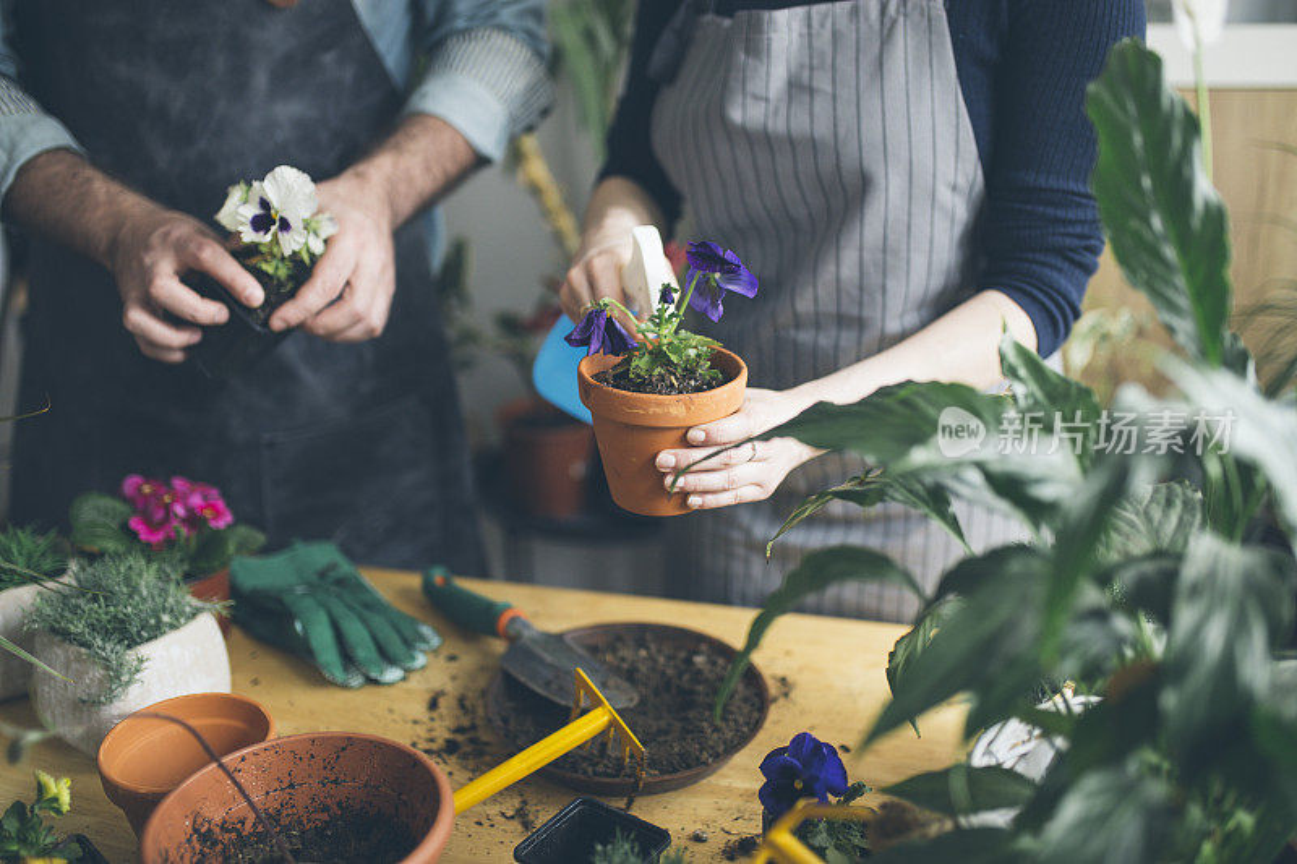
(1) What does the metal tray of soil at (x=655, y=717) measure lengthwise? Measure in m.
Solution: That's around 0.226 m.
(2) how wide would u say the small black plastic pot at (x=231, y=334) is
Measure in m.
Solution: 0.092 m wide.
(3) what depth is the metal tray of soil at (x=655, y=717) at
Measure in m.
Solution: Close to 0.987 m.
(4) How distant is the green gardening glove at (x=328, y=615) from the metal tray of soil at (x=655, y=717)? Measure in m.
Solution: roughly 0.309 m
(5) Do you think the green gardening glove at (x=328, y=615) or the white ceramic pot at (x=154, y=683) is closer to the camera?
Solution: The white ceramic pot is closer to the camera.
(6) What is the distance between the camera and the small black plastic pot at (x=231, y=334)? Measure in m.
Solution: That's 1.132 m.
